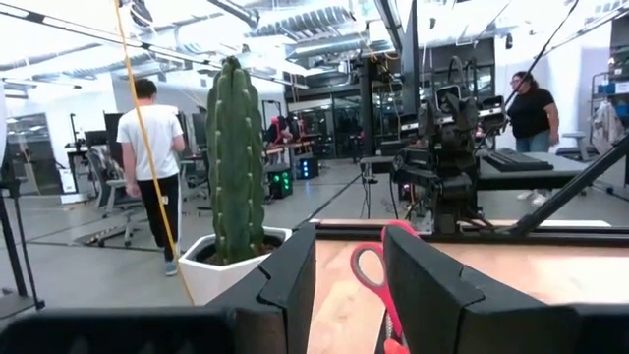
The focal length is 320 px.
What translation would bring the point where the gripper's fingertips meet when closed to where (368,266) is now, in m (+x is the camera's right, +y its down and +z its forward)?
(0.090, 0.150, 0.514)

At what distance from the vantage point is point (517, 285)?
502mm

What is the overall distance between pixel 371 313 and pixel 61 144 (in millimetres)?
6033

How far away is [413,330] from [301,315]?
0.030 meters

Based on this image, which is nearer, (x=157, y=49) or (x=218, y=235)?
(x=218, y=235)

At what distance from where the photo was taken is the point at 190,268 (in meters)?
0.359

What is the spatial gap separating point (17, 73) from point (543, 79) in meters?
7.539

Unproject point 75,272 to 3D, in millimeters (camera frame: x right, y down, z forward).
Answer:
(-2216, 845, 2882)

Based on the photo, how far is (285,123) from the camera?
5.395 metres

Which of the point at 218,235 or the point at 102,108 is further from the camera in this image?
the point at 102,108

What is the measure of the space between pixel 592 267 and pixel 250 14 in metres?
4.726

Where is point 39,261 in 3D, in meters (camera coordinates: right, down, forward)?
(-2.866, 0.831, 3.253)

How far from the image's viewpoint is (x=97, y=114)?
5030 mm

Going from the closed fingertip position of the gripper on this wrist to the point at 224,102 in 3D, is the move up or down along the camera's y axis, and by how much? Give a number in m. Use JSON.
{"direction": "up", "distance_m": 0.107}

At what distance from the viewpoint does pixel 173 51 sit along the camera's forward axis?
4799 millimetres

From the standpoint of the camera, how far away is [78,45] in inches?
183.34

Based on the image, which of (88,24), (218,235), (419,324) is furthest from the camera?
(88,24)

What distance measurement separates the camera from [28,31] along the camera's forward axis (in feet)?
14.291

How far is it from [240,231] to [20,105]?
6.175m

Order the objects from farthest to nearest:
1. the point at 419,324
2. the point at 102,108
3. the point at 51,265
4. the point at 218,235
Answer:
the point at 102,108, the point at 51,265, the point at 218,235, the point at 419,324

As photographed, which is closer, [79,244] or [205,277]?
[205,277]

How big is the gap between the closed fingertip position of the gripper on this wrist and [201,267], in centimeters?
28.4

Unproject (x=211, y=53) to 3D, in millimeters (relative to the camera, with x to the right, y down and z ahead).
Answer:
(-1697, -2045, 5101)

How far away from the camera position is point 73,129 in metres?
4.859

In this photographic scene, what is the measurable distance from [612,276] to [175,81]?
5573mm

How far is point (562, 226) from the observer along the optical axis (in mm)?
689

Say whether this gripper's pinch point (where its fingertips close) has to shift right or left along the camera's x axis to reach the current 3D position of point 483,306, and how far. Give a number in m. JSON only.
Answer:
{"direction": "right", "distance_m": 0.019}
